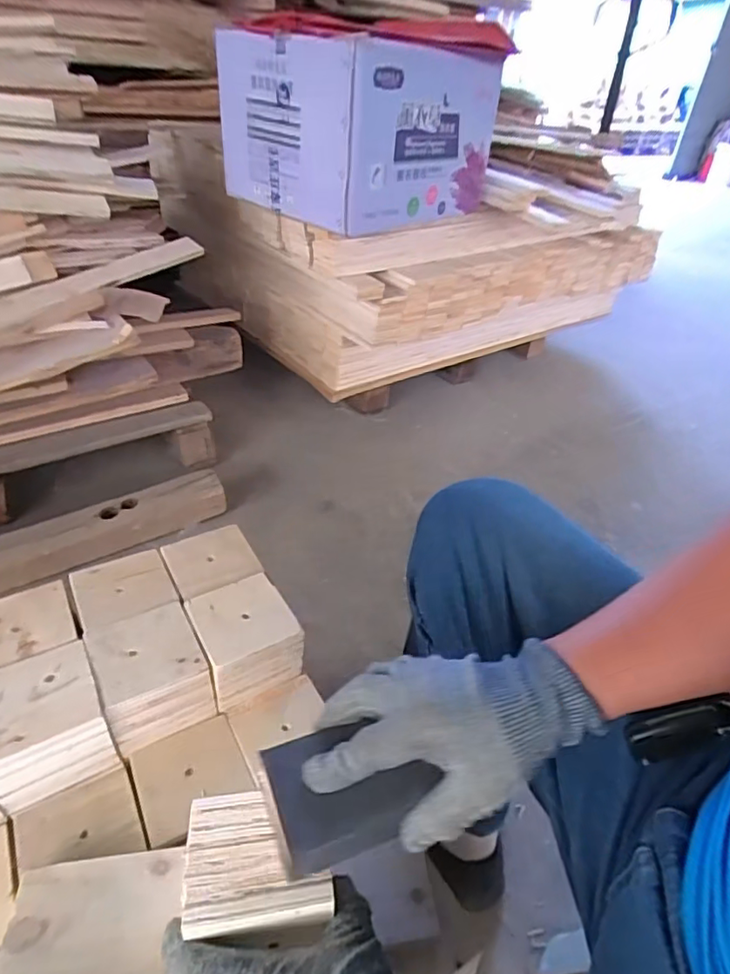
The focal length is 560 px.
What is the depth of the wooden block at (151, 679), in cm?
53.7
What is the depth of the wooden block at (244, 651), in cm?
57.4
